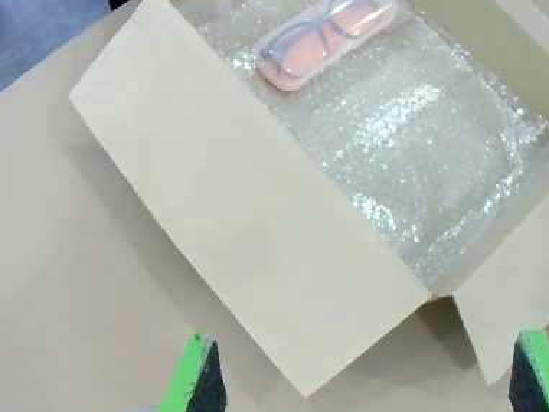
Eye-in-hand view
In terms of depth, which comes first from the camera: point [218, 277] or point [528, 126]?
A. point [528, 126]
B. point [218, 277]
B
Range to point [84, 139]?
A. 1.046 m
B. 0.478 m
B
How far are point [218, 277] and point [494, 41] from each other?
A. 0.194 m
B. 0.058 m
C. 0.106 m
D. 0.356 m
D
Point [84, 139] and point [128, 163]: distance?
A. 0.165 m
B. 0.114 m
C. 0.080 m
C
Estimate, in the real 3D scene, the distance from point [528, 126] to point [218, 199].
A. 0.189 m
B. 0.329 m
B
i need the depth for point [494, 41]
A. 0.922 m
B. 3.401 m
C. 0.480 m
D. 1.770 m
C
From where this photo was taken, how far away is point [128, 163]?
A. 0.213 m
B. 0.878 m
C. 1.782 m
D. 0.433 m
D
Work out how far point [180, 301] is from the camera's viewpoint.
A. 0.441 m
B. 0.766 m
A
